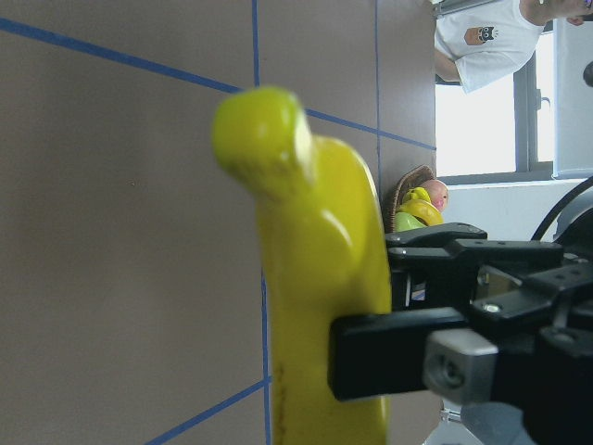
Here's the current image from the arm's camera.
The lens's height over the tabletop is 386 mm.
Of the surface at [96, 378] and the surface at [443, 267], the surface at [443, 267] is higher.
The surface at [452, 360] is 354 mm above the tabletop.
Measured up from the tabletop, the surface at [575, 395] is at 381 mm.
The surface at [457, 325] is 352 mm above the tabletop.
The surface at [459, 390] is 356 mm above the tabletop.
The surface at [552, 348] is 376 mm above the tabletop.
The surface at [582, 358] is 383 mm above the tabletop.
